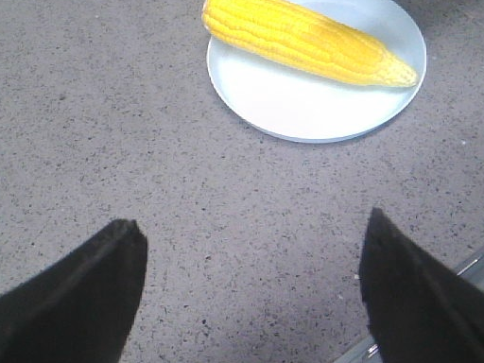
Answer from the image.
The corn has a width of 5 cm.
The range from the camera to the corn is 36 cm.
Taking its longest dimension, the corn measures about 18 cm.
